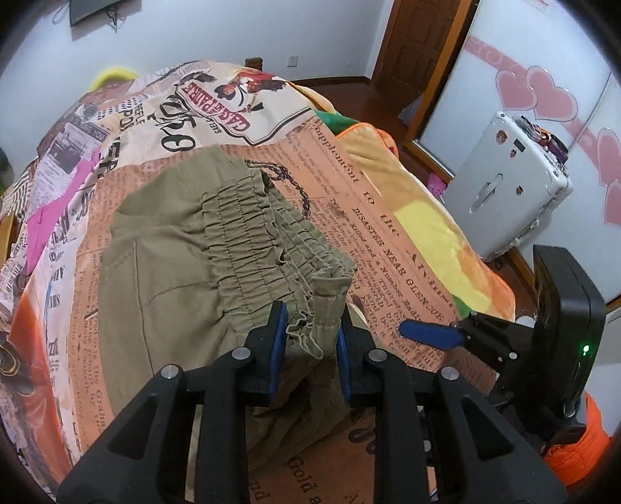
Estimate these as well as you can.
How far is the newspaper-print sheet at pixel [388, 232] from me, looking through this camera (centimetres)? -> about 28.8cm
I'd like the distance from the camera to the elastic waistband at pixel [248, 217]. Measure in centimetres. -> about 19.2cm
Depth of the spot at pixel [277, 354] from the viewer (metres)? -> about 0.081m
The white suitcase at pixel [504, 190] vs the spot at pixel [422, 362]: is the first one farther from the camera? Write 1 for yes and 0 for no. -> 1
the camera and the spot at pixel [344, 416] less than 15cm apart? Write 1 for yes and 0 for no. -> 1
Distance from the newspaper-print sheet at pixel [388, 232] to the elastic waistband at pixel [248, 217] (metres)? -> about 0.177m
